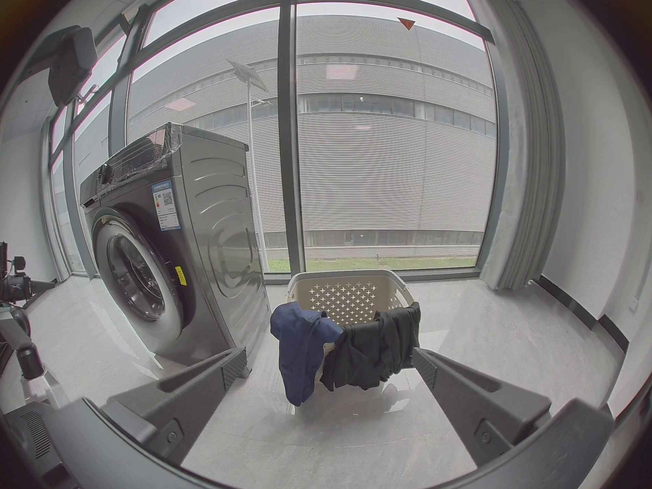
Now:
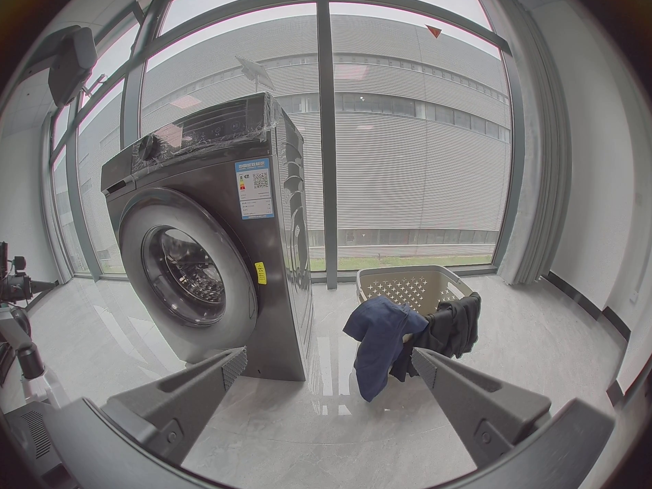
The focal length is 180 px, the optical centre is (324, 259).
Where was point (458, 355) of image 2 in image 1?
[394, 370]
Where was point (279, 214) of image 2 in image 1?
[186, 225]
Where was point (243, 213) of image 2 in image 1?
[161, 226]
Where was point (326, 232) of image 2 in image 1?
[287, 235]
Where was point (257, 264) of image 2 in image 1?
[177, 268]
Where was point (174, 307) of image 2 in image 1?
[135, 302]
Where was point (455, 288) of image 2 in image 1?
[401, 295]
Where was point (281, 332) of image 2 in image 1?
[210, 329]
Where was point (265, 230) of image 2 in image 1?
[178, 239]
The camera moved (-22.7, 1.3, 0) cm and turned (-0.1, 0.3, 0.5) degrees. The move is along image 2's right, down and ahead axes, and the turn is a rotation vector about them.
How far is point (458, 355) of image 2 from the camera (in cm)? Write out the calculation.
Match in image 1: (394, 370)
Lens distortion: too large to triangulate
Depth by eye ≈ 45.2 cm
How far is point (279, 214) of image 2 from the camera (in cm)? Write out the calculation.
Match in image 1: (186, 225)
Lens distortion: too large to triangulate
Depth by eye ≈ 33.4 cm
